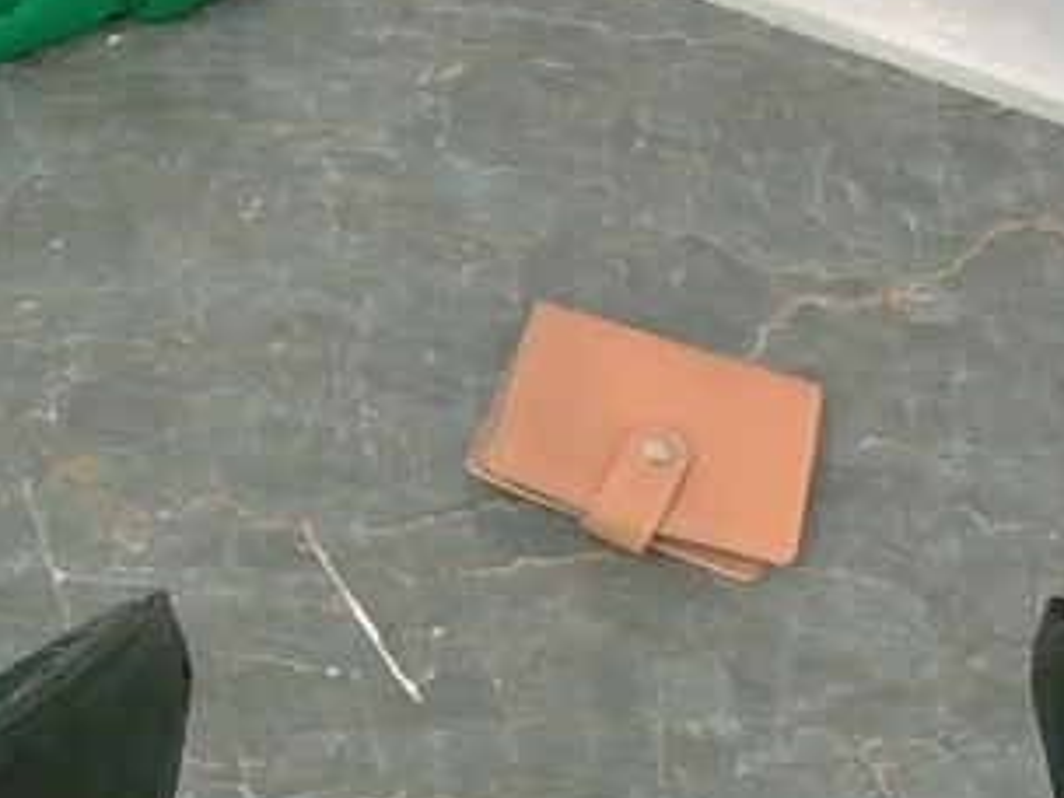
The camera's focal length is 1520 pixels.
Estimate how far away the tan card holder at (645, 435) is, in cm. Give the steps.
Actual size ≈ 10.6 cm
Opposite edges: (499, 399), (807, 493)
Size in the image = √((807 − 499)² + (493 − 399)²) = 322 px
Depth = focal length × actual size ÷ size in the image = 1520 × 10.6 ÷ 322 = 50.0 cm
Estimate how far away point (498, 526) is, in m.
0.498
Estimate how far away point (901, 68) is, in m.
0.639
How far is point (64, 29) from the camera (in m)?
0.553
